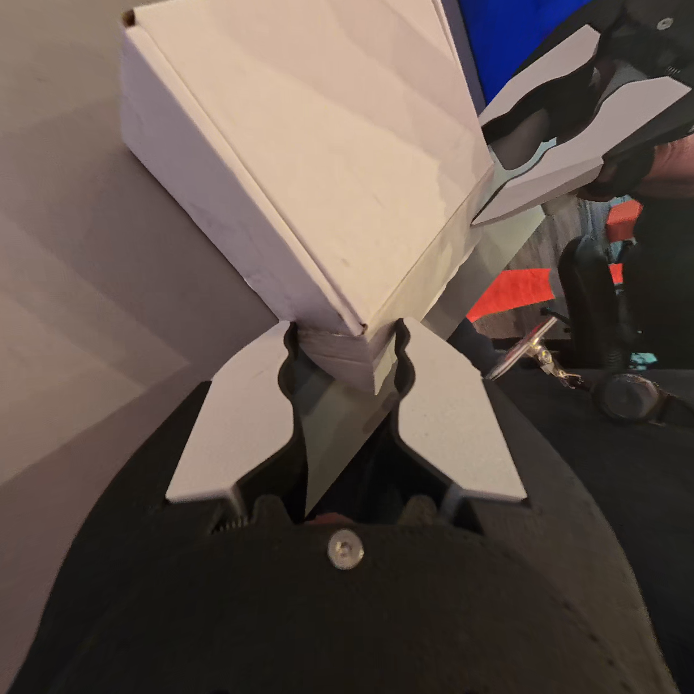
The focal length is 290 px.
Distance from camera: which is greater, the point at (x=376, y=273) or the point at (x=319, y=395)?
the point at (x=319, y=395)
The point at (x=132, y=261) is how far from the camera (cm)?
11.4 cm
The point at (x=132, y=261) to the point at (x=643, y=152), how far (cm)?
25.7 cm
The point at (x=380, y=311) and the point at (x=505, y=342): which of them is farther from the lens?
the point at (x=505, y=342)
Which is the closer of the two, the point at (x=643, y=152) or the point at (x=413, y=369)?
the point at (x=413, y=369)
